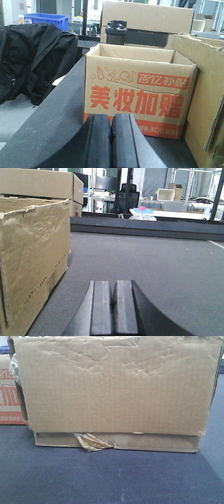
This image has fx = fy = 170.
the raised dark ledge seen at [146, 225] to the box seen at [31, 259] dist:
0.743 meters.
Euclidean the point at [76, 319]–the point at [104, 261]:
0.501 meters.
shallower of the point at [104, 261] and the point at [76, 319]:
The point at [76, 319].
